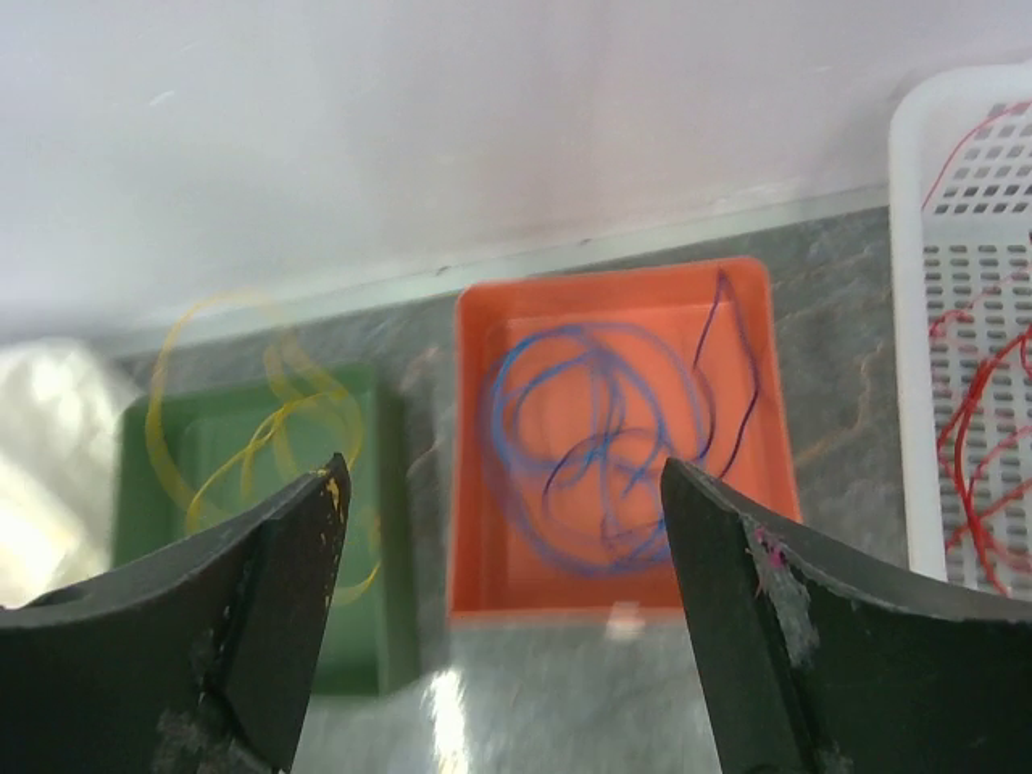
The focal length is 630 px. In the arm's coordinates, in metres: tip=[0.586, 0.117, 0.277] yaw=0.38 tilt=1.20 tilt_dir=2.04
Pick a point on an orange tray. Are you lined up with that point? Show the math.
Orange tray: pixel (500, 579)
Going straight down, the gripper lands at: (597, 554)
Offset right in the image ≈ -0.061 m
Offset up in the image ≈ -0.015 m
Image right, in the arm's axes = (cos(yaw), sin(yaw)) = (cos(0.38), sin(0.38)) = (0.929, 0.371)
Image up, in the arm's axes = (-sin(yaw), cos(yaw)) = (-0.371, 0.929)
Move = offset right × image right + offset up × image up = -0.061 × (0.929, 0.371) + (-0.015) × (-0.371, 0.929) = (-0.051, -0.037) m
Goal = tip + move = (0.586, 0.117) + (-0.051, -0.037) = (0.535, 0.080) m
Distance to move = √((-0.051)² + (-0.037)²) = 0.063 m
Lined up (within 0.02 m)? 0.063 ≥ 0.02, so no
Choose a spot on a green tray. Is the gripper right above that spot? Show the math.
Green tray: pixel (199, 420)
Going straight down, the gripper lands at: (597, 554)
Offset right in the image ≈ -0.282 m
Offset up in the image ≈ 0.099 m
Image right, in the arm's axes = (cos(yaw), sin(yaw)) = (cos(0.38), sin(0.38)) = (0.929, 0.371)
Image up, in the arm's axes = (-sin(yaw), cos(yaw)) = (-0.371, 0.929)
Move = offset right × image right + offset up × image up = -0.282 × (0.929, 0.371) + 0.099 × (-0.371, 0.929) = (-0.299, -0.013) m
Goal = tip + move = (0.586, 0.117) + (-0.299, -0.013) = (0.287, 0.104) m
Distance to move = √((-0.299)² + (-0.013)²) = 0.299 m
Lined up (within 0.02 m)? 0.299 ≥ 0.02, so no
